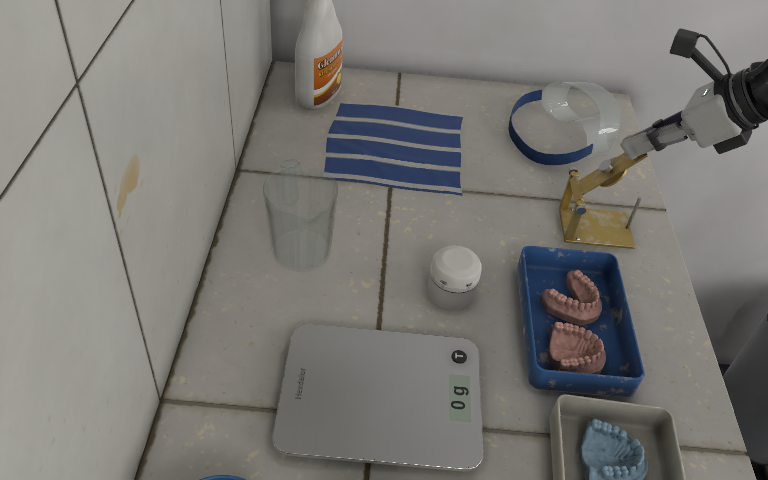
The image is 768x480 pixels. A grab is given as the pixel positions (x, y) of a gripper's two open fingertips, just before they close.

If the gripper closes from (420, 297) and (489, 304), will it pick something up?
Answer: No

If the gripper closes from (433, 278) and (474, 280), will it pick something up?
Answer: No

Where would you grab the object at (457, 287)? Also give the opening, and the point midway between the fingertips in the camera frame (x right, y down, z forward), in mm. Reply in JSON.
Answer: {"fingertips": [[422, 271], [486, 285]], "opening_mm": 82, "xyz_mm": [88, 48, 903]}

